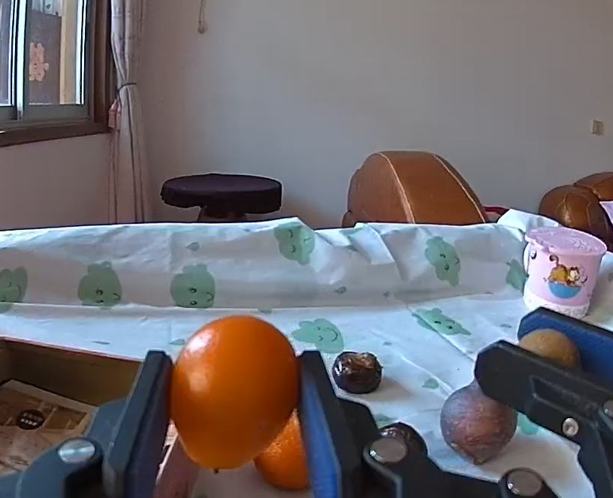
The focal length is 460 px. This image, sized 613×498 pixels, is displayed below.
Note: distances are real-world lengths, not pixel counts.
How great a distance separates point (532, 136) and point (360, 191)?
1.299 metres

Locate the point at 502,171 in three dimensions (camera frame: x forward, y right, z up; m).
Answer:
(2.551, 1.188, 0.452)

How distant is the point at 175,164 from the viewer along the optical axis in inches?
100.80

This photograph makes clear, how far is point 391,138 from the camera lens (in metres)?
2.527

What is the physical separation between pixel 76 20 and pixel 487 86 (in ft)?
7.490

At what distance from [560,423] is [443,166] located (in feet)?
5.079

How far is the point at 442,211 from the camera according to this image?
139.0 cm

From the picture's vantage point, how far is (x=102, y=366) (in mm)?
249

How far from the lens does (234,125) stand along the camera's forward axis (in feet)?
8.255

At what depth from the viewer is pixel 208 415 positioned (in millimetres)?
101

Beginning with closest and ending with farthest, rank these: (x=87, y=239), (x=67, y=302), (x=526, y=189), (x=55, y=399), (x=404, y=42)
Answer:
(x=55, y=399)
(x=67, y=302)
(x=87, y=239)
(x=404, y=42)
(x=526, y=189)

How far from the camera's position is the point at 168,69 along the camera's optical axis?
2.430 metres

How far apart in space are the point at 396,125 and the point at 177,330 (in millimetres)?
2341

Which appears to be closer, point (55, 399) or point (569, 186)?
point (55, 399)

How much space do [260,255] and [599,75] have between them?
2.921 meters

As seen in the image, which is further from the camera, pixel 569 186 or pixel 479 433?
pixel 569 186

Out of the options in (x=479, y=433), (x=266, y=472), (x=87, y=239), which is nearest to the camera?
(x=266, y=472)

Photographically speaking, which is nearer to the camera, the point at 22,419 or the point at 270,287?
the point at 22,419

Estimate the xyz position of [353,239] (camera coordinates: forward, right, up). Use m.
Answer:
(0.521, 0.054, 0.010)

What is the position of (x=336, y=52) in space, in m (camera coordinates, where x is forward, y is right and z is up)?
(2.405, 0.197, 1.088)

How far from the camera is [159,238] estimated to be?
45.8 cm

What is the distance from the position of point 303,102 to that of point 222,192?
2.634 ft

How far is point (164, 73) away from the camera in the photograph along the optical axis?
243.4cm
